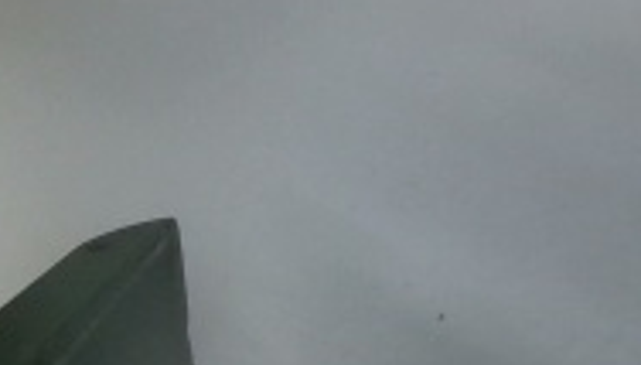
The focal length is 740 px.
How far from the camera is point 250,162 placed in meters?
0.156

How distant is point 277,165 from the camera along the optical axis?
15.3cm

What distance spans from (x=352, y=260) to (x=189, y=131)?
4.9cm

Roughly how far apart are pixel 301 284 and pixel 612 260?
0.056m

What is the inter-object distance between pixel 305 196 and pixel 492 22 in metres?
0.057

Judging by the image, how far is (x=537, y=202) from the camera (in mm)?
135

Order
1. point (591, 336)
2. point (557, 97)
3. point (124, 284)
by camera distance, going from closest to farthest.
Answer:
1. point (124, 284)
2. point (591, 336)
3. point (557, 97)

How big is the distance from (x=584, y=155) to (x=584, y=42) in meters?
0.029

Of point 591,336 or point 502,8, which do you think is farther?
point 502,8

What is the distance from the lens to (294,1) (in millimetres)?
178

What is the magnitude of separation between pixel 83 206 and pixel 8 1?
7.1 cm

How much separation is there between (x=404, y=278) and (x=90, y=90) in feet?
0.287

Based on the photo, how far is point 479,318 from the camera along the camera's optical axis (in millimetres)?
125

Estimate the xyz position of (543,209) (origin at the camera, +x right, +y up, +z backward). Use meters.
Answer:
(0.042, -0.005, -0.133)

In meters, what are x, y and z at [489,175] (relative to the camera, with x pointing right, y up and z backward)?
(0.033, 0.001, -0.140)

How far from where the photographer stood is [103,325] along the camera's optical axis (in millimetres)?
78

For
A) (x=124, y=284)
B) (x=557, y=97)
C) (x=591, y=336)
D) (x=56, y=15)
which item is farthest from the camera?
(x=56, y=15)

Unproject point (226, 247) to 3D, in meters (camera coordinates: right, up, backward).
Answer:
(-0.017, -0.012, -0.146)

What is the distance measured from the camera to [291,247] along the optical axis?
0.142 metres

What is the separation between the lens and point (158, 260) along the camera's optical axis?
9.1 cm

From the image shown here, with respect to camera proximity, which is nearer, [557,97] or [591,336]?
[591,336]

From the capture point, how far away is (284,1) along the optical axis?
179 mm

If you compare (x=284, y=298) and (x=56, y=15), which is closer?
(x=284, y=298)
